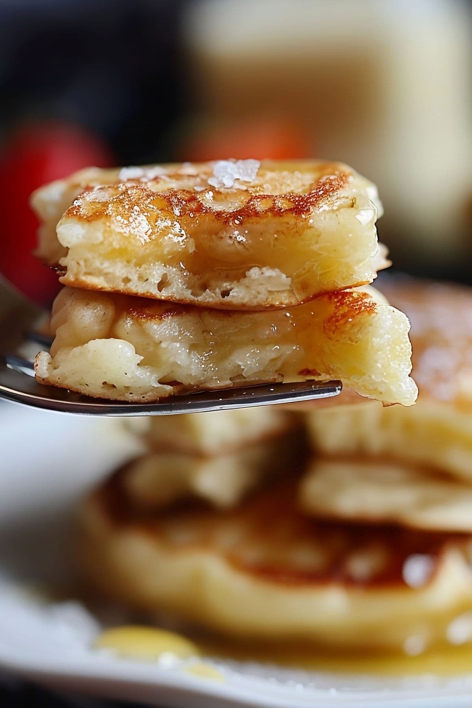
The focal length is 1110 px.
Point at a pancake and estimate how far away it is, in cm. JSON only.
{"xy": [225, 347], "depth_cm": 16.5}
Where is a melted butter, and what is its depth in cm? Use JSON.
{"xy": [146, 643], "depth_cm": 20.3}
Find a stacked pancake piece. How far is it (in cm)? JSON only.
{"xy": [218, 282], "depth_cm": 16.2}
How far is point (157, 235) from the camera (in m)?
0.16
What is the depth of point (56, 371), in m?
0.16
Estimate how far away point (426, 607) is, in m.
0.21
